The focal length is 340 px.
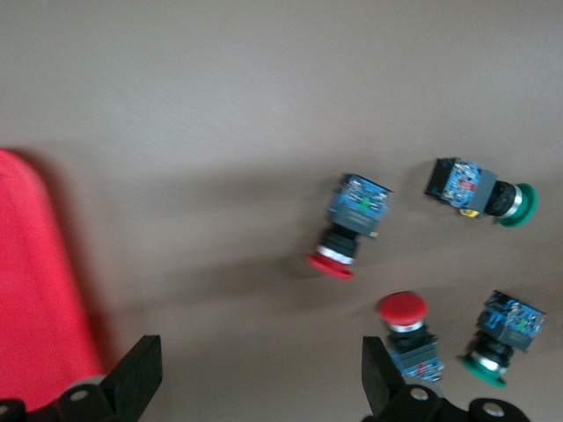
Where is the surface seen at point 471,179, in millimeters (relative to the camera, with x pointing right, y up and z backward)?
(148, 28, -267)

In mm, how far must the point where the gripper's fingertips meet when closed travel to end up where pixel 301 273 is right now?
132

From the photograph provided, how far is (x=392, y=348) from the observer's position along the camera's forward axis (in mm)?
307

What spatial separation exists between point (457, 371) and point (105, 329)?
1.081 feet

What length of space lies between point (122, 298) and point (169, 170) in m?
0.111

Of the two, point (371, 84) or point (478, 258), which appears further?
point (478, 258)

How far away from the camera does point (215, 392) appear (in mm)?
304

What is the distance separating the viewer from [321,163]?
27.8cm

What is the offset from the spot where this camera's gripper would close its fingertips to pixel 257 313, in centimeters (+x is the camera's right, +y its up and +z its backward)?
(-1.3, -2.3, -13.0)

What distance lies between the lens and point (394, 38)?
0.873 feet

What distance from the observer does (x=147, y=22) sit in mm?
242

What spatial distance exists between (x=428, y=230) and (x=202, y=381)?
24.1 cm

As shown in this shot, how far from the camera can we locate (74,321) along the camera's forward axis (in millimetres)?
269

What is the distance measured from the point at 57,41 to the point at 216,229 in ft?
0.570

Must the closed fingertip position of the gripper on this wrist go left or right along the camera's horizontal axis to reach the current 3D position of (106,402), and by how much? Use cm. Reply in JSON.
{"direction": "left", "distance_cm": 4.3}

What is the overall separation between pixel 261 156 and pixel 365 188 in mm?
85

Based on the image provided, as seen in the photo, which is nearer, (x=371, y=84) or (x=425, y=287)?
(x=371, y=84)

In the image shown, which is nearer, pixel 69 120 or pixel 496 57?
pixel 69 120

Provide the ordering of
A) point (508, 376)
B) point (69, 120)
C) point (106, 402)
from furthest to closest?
point (508, 376)
point (69, 120)
point (106, 402)

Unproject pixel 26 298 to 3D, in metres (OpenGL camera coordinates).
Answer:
(-0.202, -0.066, -0.265)

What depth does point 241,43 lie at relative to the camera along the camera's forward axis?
25.3cm

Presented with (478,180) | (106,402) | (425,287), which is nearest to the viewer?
(106,402)

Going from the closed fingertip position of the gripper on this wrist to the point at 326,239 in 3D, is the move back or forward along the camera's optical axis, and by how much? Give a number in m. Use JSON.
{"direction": "forward", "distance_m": 0.105}

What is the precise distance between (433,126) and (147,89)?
0.229 m

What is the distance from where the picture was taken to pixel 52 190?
253 mm

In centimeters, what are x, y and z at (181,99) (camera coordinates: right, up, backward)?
(-7.7, 8.6, -25.5)

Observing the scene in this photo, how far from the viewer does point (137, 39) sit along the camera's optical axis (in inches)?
9.58
